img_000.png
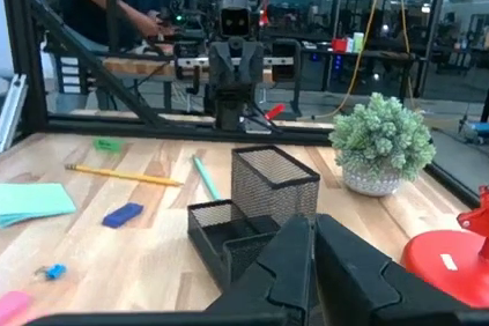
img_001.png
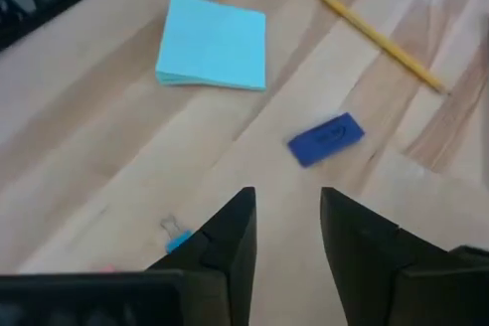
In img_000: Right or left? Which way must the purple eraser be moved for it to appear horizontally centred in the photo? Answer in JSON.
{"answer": "right"}
